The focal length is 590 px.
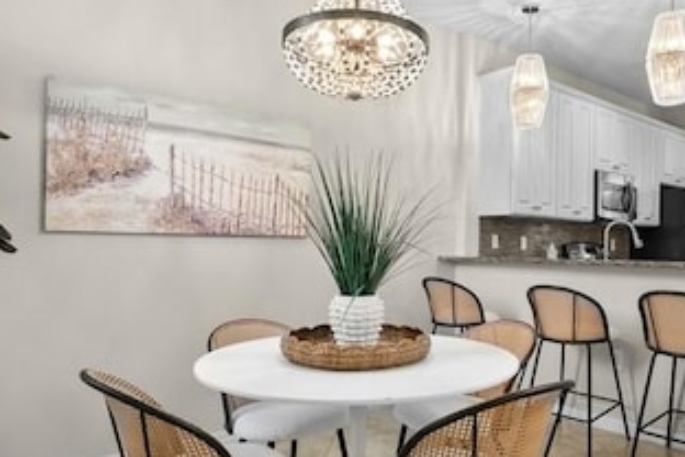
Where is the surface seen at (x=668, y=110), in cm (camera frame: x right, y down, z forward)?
(379, -135, 653)

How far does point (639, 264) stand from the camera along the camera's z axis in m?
3.10

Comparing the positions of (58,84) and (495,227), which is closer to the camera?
(58,84)

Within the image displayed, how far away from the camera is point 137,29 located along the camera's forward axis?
304 centimetres

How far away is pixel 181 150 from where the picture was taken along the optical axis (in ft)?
10.2

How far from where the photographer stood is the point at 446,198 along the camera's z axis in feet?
14.6

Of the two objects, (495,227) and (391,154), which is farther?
(495,227)

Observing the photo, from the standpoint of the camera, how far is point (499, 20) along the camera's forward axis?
4.29 meters

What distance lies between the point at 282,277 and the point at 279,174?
600 millimetres

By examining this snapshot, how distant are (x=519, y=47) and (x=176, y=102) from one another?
2.97 metres

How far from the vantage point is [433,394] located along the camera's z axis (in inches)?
54.1

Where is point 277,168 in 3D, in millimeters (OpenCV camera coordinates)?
(-350, -335, 3447)

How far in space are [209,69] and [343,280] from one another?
6.25 ft

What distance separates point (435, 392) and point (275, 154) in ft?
7.50

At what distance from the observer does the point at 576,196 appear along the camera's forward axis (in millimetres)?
4950

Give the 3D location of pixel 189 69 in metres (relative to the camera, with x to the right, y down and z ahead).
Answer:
(-0.77, -0.81, 3.19)

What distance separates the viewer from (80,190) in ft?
9.32

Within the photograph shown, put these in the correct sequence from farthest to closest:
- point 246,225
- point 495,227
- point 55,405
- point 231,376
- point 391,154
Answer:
point 495,227
point 391,154
point 246,225
point 55,405
point 231,376

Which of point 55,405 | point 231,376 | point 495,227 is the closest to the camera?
point 231,376

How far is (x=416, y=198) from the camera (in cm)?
426

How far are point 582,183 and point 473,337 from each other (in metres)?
3.12

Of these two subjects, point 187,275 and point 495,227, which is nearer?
point 187,275

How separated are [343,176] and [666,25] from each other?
6.51 ft
